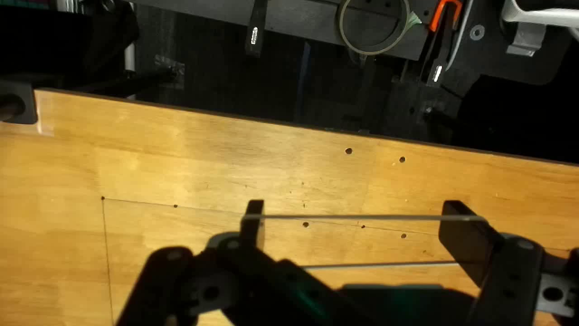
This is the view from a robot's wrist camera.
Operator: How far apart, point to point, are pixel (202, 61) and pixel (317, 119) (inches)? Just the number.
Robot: 18
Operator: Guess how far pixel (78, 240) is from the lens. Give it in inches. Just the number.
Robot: 20
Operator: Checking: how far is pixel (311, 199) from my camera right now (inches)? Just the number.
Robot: 20
